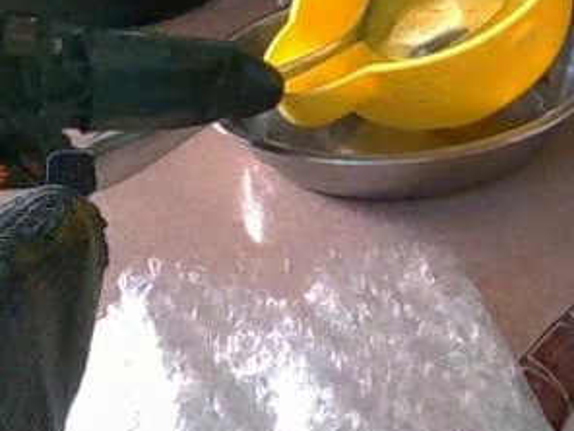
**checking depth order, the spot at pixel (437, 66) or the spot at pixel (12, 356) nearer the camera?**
Between the spot at pixel (12, 356) and the spot at pixel (437, 66), the nearer to the camera turns out to be the spot at pixel (12, 356).

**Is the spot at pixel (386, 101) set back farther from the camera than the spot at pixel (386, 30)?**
No.

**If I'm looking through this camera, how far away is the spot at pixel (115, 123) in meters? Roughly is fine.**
Judging by eye, the spot at pixel (115, 123) is 0.24 meters from the camera.

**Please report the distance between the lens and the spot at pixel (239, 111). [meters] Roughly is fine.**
The camera is separated from the spot at pixel (239, 111) by 0.26 meters.

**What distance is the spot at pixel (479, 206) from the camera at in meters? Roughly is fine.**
In this image, the depth of the spot at pixel (479, 206) is roughly 0.27 meters.

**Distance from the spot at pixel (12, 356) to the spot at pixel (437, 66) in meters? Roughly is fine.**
The 3D distance between the spot at pixel (437, 66) and the spot at pixel (12, 356) comes to 0.21 meters.

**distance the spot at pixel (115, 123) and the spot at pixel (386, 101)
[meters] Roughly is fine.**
As the crow flies, the spot at pixel (115, 123) to the spot at pixel (386, 101) is 0.10 meters.

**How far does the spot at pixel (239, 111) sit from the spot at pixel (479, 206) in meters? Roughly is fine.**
The straight-line distance between the spot at pixel (479, 206) and the spot at pixel (239, 111) is 0.09 meters.

